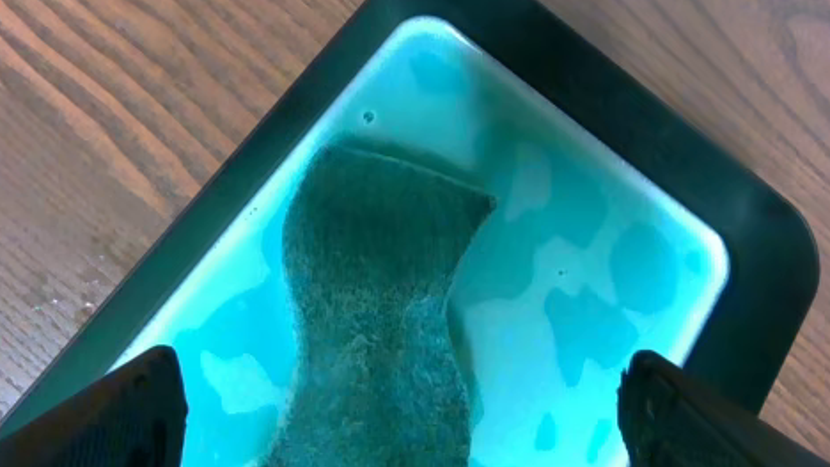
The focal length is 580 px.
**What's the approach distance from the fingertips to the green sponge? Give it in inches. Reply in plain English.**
Approximately 3.6 in.

